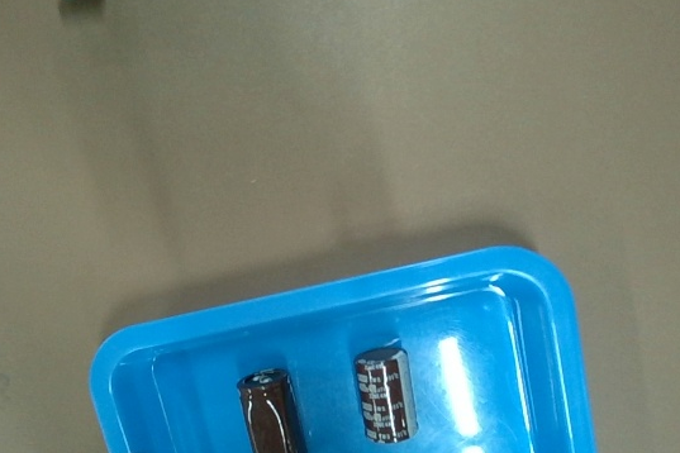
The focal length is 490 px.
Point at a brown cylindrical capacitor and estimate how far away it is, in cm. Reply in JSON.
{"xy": [267, 405], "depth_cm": 27.0}
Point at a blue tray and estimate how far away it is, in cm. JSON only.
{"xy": [481, 320], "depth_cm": 27.8}
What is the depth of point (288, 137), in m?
0.27
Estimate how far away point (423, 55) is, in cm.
25.7
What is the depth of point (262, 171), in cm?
27.5
